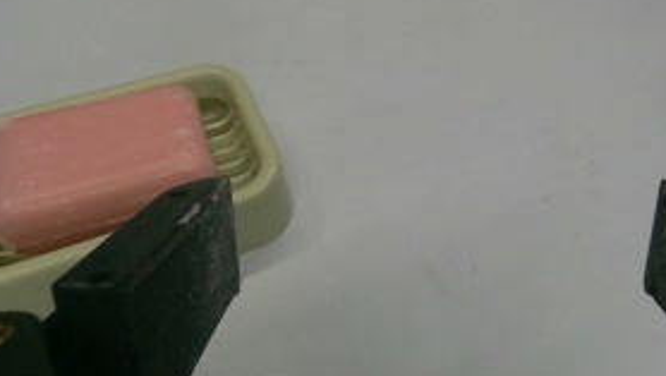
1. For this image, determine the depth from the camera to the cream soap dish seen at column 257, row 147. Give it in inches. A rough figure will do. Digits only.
9
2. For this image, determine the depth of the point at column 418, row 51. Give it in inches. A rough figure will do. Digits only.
12
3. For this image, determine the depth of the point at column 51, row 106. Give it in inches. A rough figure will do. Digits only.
9
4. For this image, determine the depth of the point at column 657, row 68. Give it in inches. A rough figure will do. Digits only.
11
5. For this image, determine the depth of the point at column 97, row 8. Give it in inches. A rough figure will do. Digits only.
13
